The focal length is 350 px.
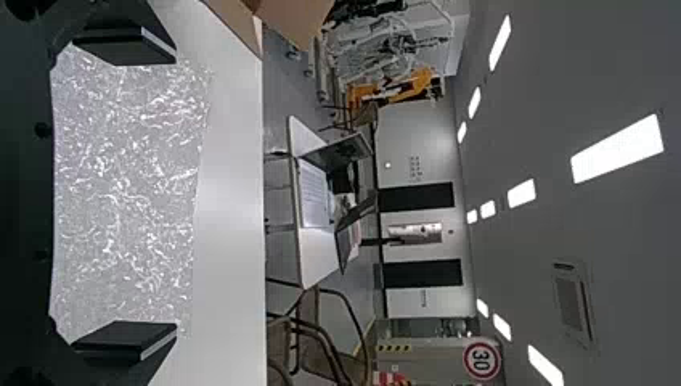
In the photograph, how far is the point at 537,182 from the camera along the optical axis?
435.2cm

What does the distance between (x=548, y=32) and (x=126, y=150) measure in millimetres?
4644

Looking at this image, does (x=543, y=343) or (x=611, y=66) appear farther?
(x=543, y=343)

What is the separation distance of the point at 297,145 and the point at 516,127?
4.577 meters

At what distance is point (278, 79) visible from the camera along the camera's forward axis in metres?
3.173

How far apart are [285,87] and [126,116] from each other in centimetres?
318.5

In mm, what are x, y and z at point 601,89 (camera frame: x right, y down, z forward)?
(2197, -878, 2962)

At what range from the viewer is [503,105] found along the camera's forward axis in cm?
535.1

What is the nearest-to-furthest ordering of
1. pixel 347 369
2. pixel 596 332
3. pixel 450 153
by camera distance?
pixel 347 369, pixel 596 332, pixel 450 153

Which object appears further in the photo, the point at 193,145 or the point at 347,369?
the point at 347,369

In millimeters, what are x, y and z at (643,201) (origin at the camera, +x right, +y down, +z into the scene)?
(2178, 75, 2526)

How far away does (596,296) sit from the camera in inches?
124.88

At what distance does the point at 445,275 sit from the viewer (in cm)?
759.2

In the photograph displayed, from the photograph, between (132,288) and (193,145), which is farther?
(193,145)

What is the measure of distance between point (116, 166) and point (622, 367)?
3877mm

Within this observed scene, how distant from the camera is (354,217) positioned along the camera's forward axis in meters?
1.680

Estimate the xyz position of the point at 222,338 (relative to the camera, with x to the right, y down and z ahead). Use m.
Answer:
(-0.165, 0.197, 0.466)

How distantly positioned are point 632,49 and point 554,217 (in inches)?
75.62

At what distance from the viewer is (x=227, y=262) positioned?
49.7 cm

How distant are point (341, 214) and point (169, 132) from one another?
58.77 inches

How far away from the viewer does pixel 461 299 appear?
24.636 feet

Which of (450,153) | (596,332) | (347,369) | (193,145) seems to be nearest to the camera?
(193,145)

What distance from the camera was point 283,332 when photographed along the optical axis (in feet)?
5.312
